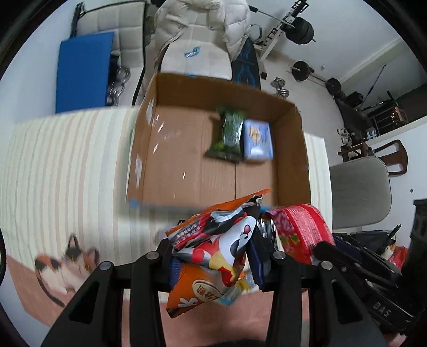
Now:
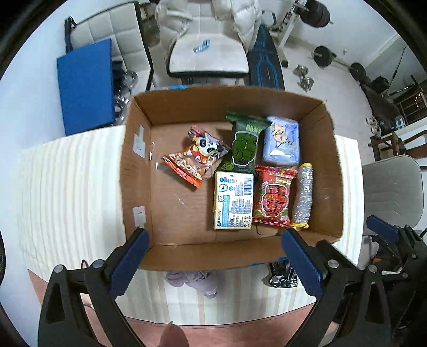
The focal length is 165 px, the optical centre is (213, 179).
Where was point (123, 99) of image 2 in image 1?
[115, 92]
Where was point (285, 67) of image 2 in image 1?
[264, 78]
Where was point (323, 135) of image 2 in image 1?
[292, 128]
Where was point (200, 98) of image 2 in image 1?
[202, 91]
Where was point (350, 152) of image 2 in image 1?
[317, 146]
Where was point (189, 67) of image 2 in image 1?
[179, 70]
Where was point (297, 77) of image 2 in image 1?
[274, 89]
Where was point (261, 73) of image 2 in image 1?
[241, 82]
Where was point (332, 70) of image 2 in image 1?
[308, 84]
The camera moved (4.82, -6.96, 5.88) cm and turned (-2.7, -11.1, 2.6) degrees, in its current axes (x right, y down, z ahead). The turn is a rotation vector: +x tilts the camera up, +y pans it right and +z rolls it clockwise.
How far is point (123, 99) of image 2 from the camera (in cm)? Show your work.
Match in image 1: (115, 92)
Lens distortion: too large to triangulate
Depth by eye ≈ 64.0 cm
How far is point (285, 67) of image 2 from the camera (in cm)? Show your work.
Match in image 1: (264, 78)
Lens distortion: too large to triangulate
Depth by eye ≈ 121.6 cm
